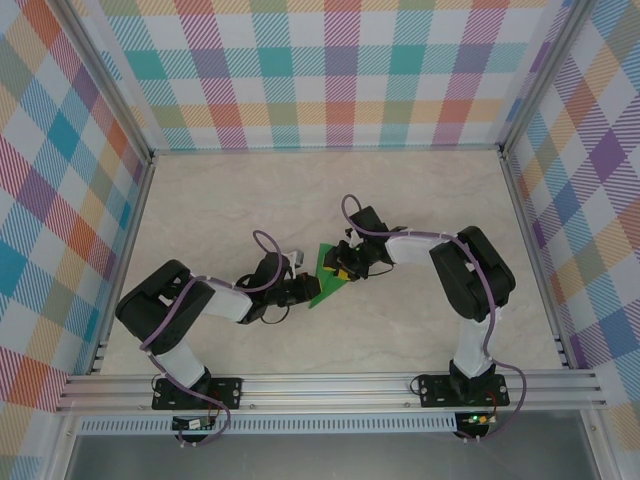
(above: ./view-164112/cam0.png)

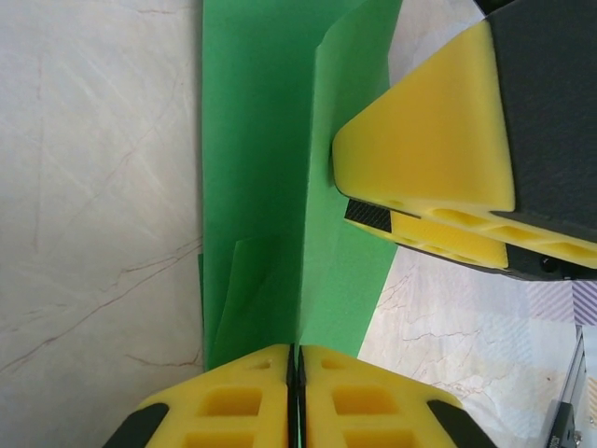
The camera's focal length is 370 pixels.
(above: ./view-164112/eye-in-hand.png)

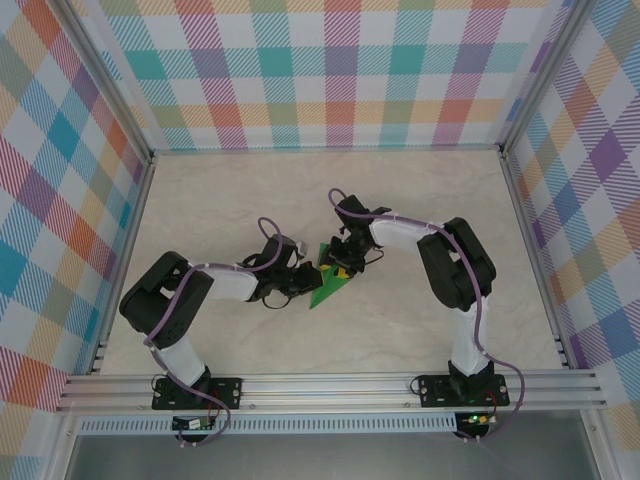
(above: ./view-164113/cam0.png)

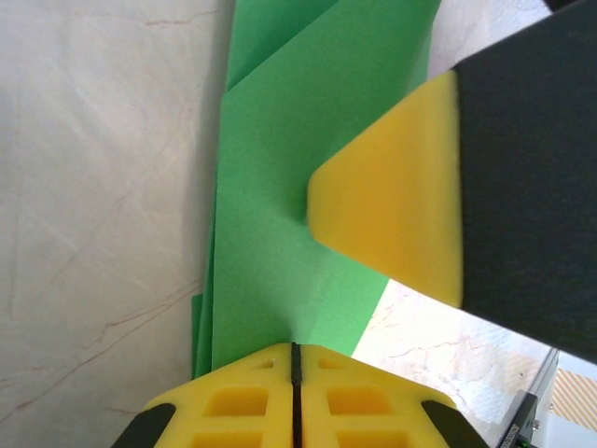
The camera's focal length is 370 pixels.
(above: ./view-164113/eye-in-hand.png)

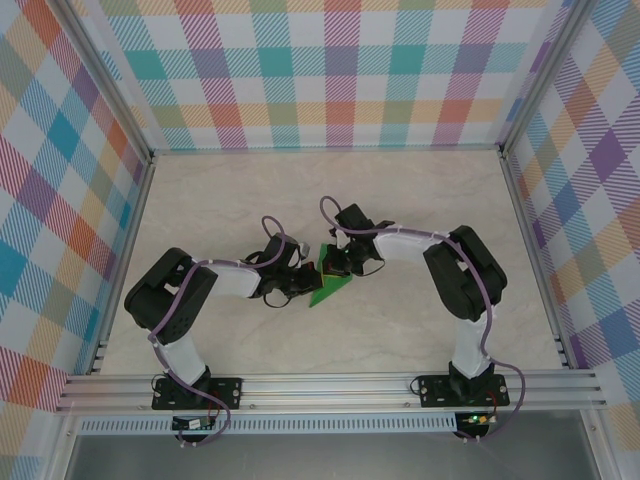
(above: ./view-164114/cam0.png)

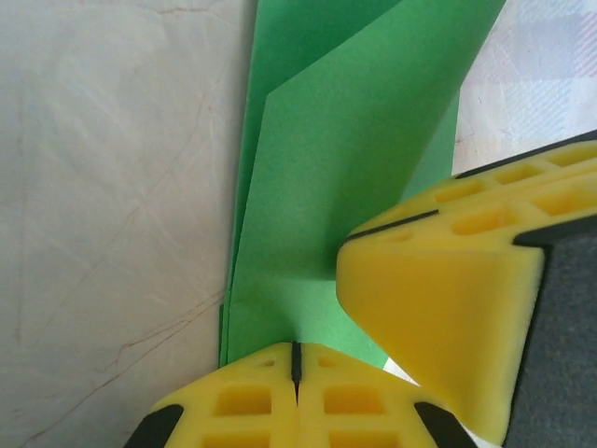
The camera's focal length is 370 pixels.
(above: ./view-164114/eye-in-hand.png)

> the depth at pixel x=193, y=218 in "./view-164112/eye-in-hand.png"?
The picture puts pixel x=193, y=218 in "./view-164112/eye-in-hand.png" at a depth of 87 mm.
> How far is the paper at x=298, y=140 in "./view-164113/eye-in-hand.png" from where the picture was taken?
The paper at x=298, y=140 in "./view-164113/eye-in-hand.png" lies at roughly 93 mm from the camera.
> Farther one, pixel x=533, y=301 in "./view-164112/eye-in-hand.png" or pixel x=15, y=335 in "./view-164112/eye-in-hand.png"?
Comparing pixel x=533, y=301 in "./view-164112/eye-in-hand.png" with pixel x=15, y=335 in "./view-164112/eye-in-hand.png", the object at greater depth is pixel x=533, y=301 in "./view-164112/eye-in-hand.png".
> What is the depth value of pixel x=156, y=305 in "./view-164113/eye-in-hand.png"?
Pixel x=156, y=305 in "./view-164113/eye-in-hand.png" is at a depth of 76 mm.
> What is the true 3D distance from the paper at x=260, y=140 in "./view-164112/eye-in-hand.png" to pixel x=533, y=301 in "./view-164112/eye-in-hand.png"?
Between the paper at x=260, y=140 in "./view-164112/eye-in-hand.png" and pixel x=533, y=301 in "./view-164112/eye-in-hand.png", the distance is 354 mm.
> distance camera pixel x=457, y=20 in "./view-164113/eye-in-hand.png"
The distance from the camera to pixel x=457, y=20 in "./view-164113/eye-in-hand.png" is 156 mm.
